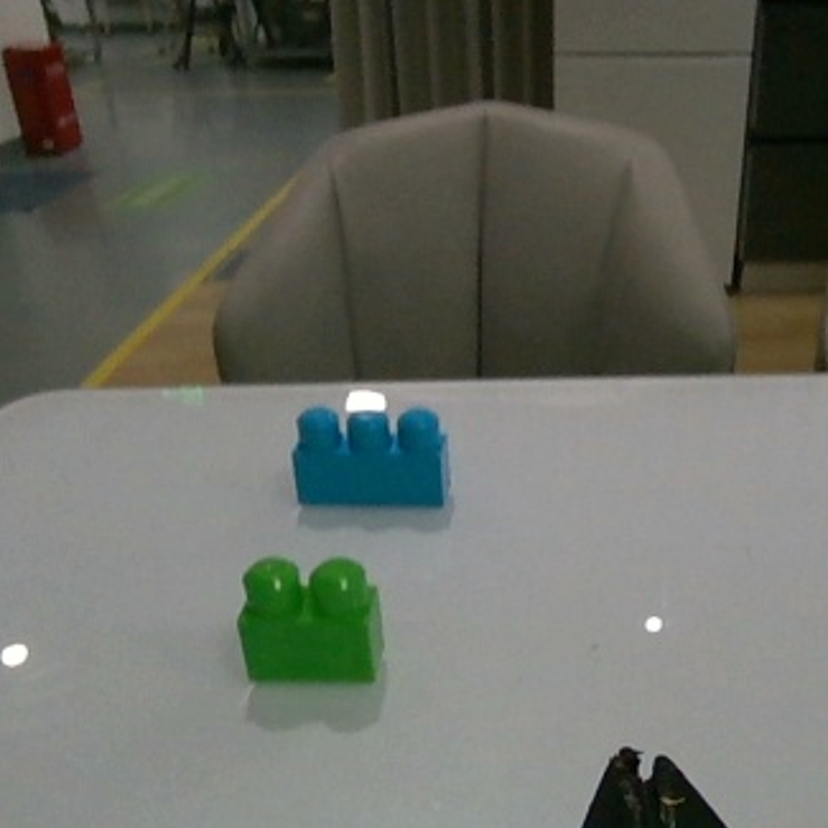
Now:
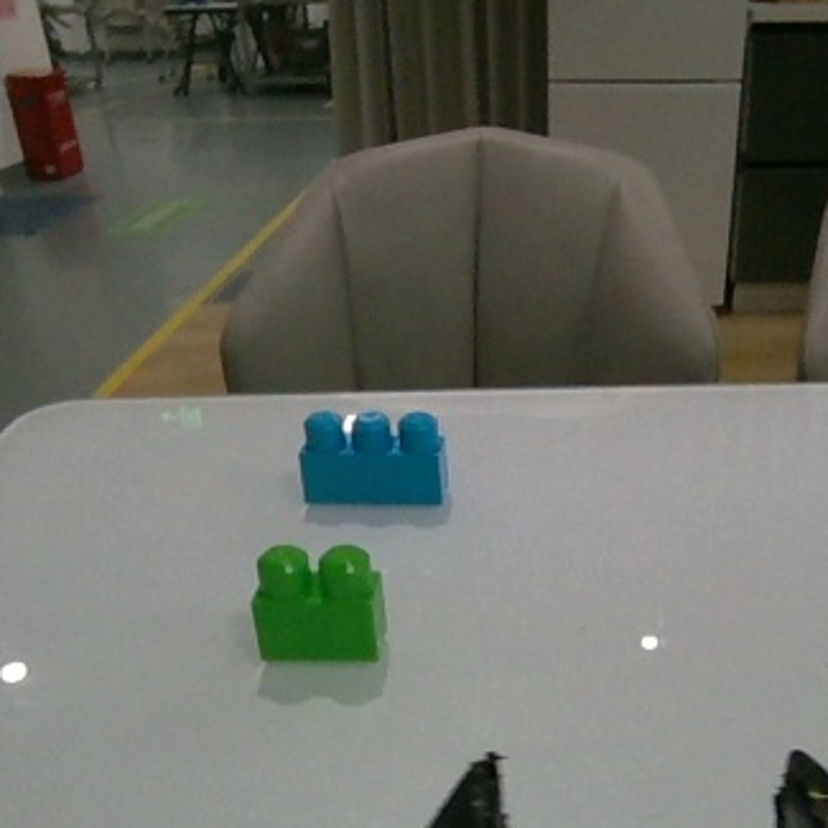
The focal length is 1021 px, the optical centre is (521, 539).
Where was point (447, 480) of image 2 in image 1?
[449, 479]
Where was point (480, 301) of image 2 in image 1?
[484, 286]
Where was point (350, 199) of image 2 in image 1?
[348, 178]
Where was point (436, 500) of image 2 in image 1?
[438, 501]
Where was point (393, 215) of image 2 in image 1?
[393, 195]
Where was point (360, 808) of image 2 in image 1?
out of view
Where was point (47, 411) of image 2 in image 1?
[30, 403]
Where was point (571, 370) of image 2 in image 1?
[580, 358]
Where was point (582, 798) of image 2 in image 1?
out of view
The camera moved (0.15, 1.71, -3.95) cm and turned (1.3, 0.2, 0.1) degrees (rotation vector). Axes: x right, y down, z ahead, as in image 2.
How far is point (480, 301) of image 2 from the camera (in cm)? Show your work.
In image 1: (484, 286)
Lens distortion: small
Without the rotation = (484, 286) rotated by (-1.3, -0.2, -0.1) degrees = (480, 310)
Disparity in y = 310 - 301 = 9 px, too small to triangulate
Estimated depth ≈ 98.4 cm
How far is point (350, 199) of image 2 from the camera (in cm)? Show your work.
In image 1: (348, 178)
Lens distortion: small
Without the rotation = (348, 178) rotated by (-1.3, -0.2, -0.1) degrees = (345, 204)
Disparity in x = 345 - 350 = -5 px, too small to triangulate
Estimated depth ≈ 96.9 cm
